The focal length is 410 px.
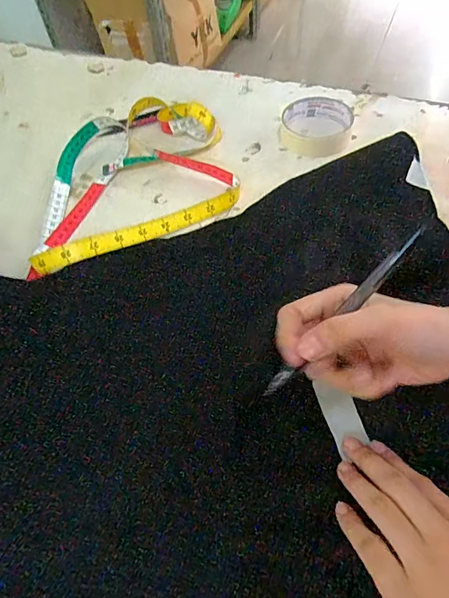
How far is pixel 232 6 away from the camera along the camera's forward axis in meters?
1.899

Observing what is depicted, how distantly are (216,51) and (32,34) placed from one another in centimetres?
71.8

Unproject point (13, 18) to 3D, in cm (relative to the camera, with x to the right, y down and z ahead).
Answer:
(-76.2, -101.5, 148.0)

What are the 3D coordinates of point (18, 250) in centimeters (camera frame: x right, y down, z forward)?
(-21.0, -5.0, 41.6)

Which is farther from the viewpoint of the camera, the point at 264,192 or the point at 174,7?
the point at 174,7

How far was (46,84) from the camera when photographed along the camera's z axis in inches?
23.88

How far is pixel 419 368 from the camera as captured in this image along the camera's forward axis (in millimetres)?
273

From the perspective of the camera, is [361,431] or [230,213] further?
[230,213]

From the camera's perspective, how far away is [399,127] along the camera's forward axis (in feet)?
1.584

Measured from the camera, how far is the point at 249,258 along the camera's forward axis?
0.433 meters

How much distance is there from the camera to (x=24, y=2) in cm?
145.6

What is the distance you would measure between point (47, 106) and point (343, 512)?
1.998ft

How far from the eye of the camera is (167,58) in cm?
148.1

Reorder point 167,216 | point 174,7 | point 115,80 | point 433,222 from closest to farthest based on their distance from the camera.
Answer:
point 433,222 < point 167,216 < point 115,80 < point 174,7

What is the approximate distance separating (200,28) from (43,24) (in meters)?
0.581

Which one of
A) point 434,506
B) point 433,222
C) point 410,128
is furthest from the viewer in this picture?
point 410,128

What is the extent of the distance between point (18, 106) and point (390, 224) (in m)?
0.526

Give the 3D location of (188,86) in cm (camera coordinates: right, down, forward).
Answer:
(-5.0, -29.6, 56.8)

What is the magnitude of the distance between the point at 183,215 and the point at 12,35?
1.572 metres

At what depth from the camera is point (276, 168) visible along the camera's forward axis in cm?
45.5

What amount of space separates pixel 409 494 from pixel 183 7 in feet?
5.468

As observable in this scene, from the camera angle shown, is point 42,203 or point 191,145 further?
point 191,145

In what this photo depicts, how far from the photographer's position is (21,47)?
0.671 metres
